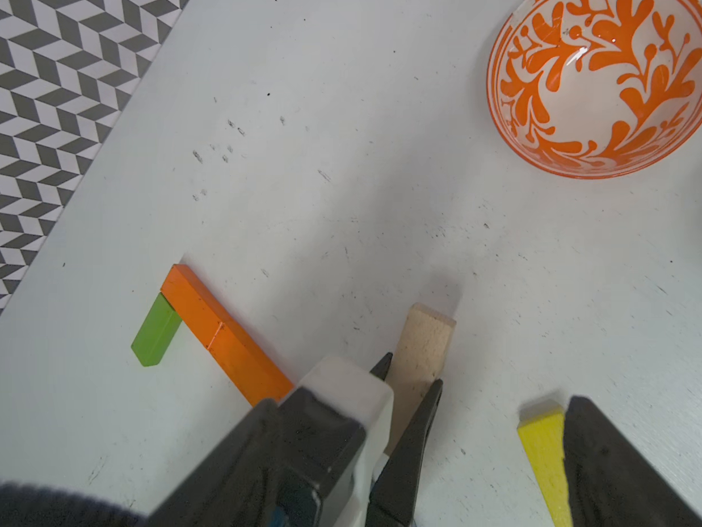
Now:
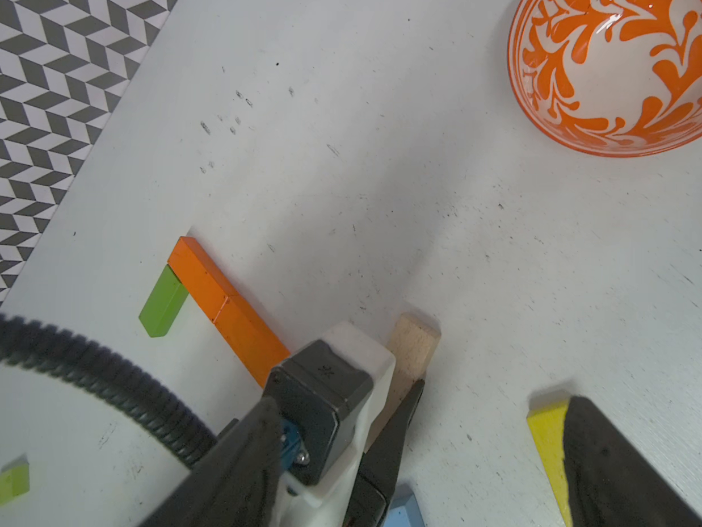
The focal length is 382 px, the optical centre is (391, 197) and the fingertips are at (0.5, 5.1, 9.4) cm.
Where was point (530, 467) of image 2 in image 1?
[522, 478]
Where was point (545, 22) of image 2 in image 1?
[520, 55]
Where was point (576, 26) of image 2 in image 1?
[549, 58]
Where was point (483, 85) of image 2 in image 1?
[465, 112]
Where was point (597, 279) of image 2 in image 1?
[578, 292]
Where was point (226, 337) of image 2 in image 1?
[220, 362]
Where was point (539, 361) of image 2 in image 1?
[528, 373]
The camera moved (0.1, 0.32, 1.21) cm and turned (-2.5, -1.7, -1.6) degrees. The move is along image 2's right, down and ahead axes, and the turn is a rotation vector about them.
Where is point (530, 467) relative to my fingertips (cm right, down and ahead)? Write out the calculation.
Same point in image 1: (522, 478)
Lens distortion: small
Without the rotation = (522, 478) rotated by (2.5, 1.7, 1.6) degrees = (523, 459)
Parallax in y = 459 - 467 = -8 px, too small to triangulate
Depth by eye ≈ 21.9 cm
Right of the camera ≈ 7.9 cm
Down from the camera ≈ 14.4 cm
From the fingertips = (right, down, depth) - fingertips = (7.9, 14.4, 21.9) - (0.5, 5.1, 9.4) = (7.4, 9.3, 12.5) cm
Is that point where the fingertips would close? no
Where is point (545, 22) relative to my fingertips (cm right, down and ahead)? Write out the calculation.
Same point in image 1: (520, 55)
Lens distortion: small, but non-square pixels can throw off triangulation
Depth by eye ≈ 23.6 cm
Right of the camera ≈ 9.5 cm
Down from the camera ≈ -10.1 cm
From the fingertips = (right, down, depth) - fingertips = (9.5, -10.1, 23.6) - (0.5, 5.1, 9.4) = (9.0, -15.2, 14.2) cm
Is that point where the fingertips would close? no
